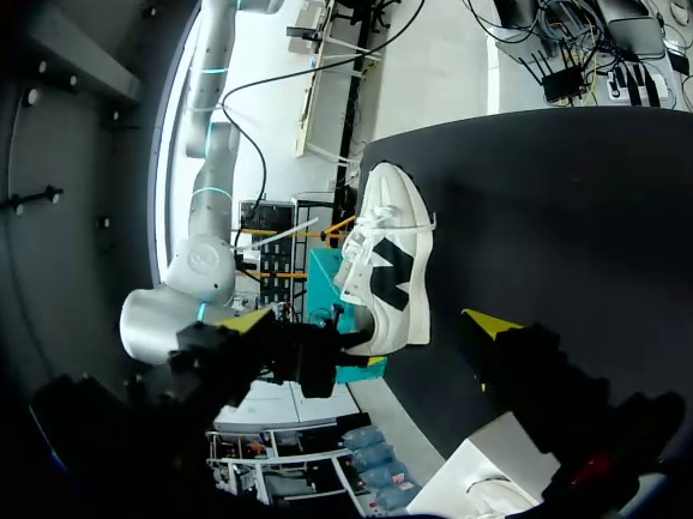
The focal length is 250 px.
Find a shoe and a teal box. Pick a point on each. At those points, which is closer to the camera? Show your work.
Shoe: pixel (389, 246), depth ≈ 34.0 cm
Teal box: pixel (325, 260), depth ≈ 79.9 cm
Comparison: 34.0 < 79.9
Answer: shoe
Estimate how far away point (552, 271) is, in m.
0.26
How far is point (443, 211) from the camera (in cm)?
48.8
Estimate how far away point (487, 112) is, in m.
1.21
